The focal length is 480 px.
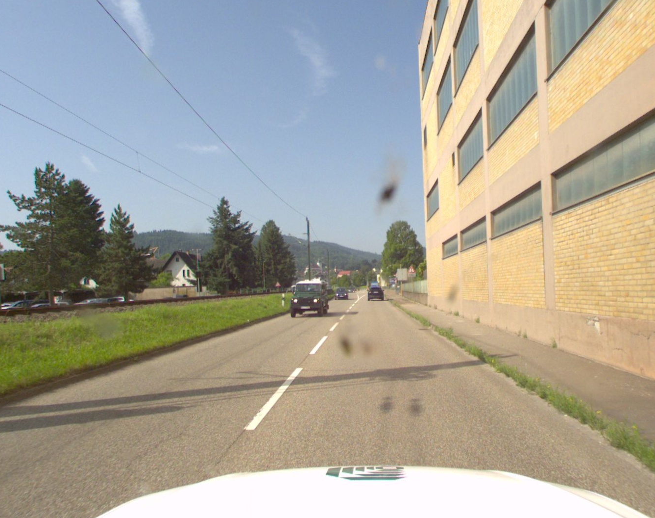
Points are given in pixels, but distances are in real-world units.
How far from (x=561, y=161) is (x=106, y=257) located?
157 ft

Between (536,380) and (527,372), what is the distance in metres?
1.21

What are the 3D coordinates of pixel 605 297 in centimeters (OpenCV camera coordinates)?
(481, 67, 785)

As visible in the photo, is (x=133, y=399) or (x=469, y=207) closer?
(x=133, y=399)

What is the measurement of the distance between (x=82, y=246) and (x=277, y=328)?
27.1 m

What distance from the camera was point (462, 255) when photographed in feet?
66.9

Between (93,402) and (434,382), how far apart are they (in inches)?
196

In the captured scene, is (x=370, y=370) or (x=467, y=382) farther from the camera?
(x=370, y=370)

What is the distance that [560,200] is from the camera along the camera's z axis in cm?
1003

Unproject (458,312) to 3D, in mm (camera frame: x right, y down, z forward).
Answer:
(6138, 2478, 21613)

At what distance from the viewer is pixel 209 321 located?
18.1 m

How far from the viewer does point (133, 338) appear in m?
12.1

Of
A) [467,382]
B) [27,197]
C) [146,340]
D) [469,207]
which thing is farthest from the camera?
[27,197]

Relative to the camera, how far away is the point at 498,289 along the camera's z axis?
14.6m

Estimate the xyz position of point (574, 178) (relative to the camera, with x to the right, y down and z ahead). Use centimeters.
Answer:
(499, -158, 930)

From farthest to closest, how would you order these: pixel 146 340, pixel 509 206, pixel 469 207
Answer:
pixel 469 207
pixel 509 206
pixel 146 340

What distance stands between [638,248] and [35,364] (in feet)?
32.4

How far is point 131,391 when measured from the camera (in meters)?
7.49

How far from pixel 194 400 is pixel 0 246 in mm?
26539

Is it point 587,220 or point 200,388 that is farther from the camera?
point 587,220

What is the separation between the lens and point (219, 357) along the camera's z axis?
36.0ft

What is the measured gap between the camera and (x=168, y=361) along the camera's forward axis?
1062 cm

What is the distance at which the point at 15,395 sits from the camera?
7099 mm
